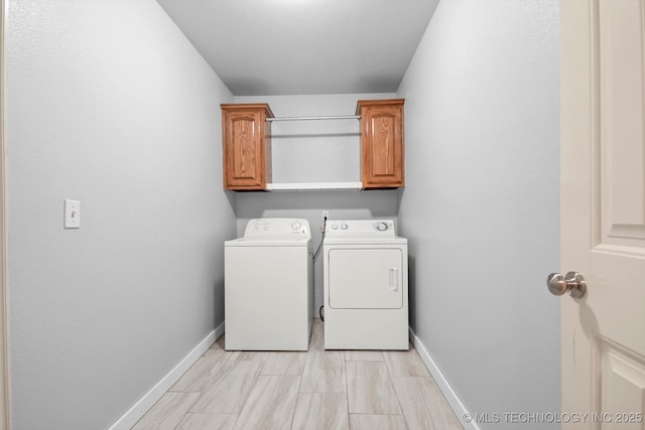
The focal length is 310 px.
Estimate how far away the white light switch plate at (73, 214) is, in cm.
116.8
